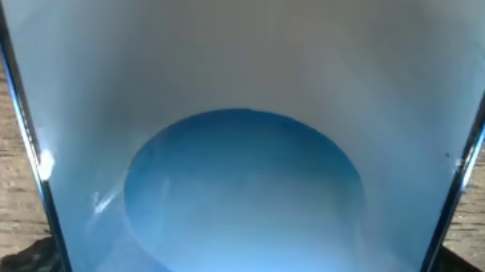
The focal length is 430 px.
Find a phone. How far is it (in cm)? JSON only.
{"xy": [258, 59], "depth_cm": 6.2}
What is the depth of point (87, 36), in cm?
6.1
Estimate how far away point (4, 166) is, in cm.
8.8
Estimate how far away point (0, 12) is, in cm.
6.0
